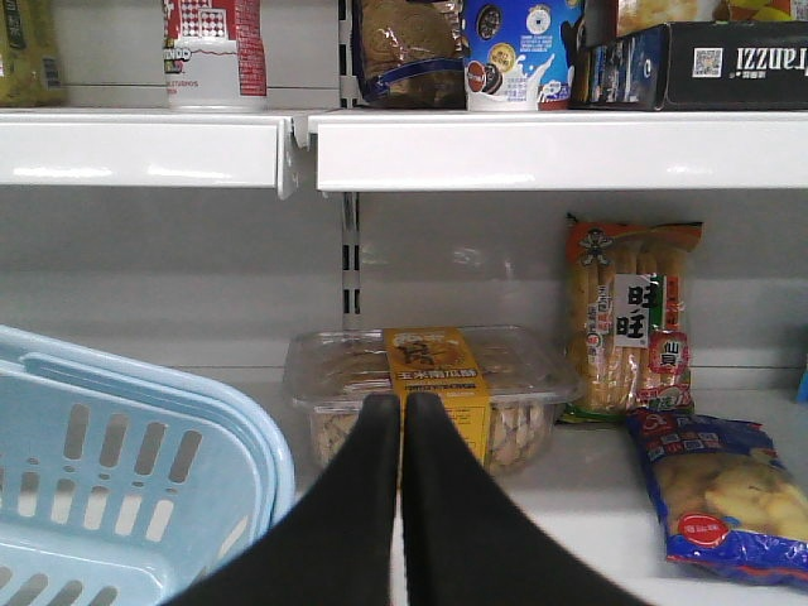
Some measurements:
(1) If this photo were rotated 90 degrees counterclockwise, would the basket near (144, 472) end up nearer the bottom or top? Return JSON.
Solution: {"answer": "bottom"}
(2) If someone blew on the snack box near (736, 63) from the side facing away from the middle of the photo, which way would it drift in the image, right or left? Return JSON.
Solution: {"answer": "left"}
